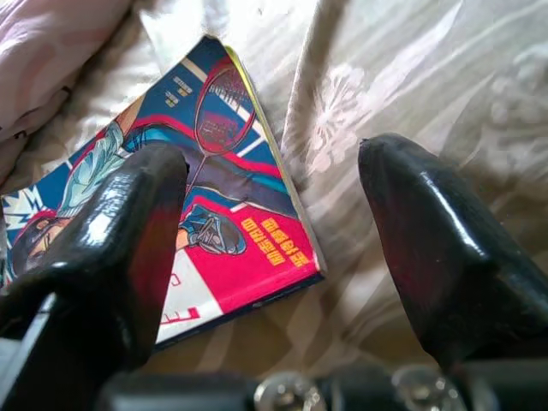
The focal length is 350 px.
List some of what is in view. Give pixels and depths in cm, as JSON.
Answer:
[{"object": "book", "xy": [198, 197], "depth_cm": 18.8}]

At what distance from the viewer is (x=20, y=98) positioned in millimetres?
287

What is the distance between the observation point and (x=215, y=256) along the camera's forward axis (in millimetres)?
173

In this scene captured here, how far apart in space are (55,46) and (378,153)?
31.9cm

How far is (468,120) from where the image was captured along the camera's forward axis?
0.467 feet

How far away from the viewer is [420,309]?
72 mm

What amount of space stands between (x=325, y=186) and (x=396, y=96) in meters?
0.05

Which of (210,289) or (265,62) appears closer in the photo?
(210,289)

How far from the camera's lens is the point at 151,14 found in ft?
0.99

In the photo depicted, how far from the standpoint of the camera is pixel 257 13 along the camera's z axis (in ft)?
0.77

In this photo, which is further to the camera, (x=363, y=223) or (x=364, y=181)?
(x=363, y=223)

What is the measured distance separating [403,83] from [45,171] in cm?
29.1

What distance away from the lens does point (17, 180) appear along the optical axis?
304mm

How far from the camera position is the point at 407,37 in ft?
0.56

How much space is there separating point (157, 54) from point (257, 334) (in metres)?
0.23

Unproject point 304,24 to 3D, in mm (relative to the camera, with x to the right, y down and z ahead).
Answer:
(21, -109, 206)

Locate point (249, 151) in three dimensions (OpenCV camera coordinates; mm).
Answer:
(-11, -27, 178)

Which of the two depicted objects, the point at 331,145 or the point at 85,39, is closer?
the point at 331,145
